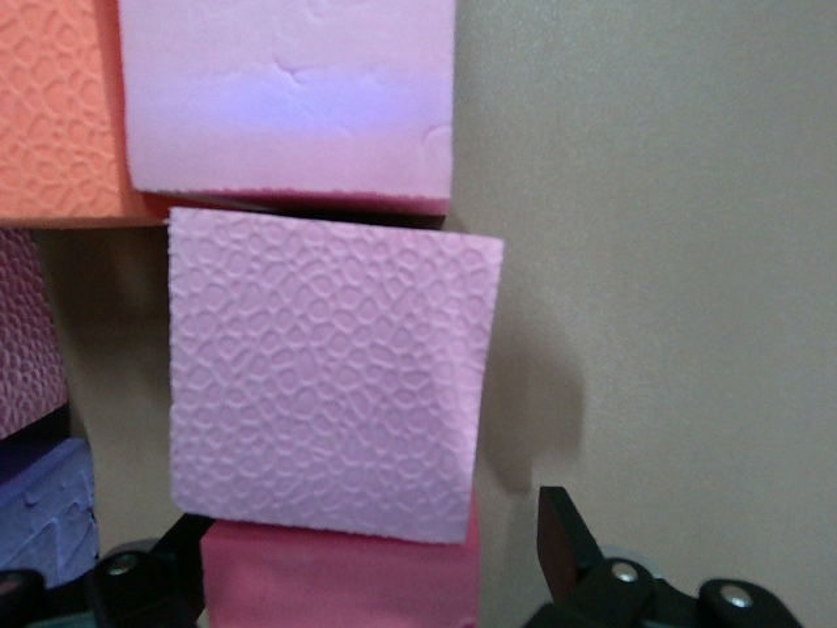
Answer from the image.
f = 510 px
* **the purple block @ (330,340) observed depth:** 93 millimeters
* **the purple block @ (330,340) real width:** 58 millimeters
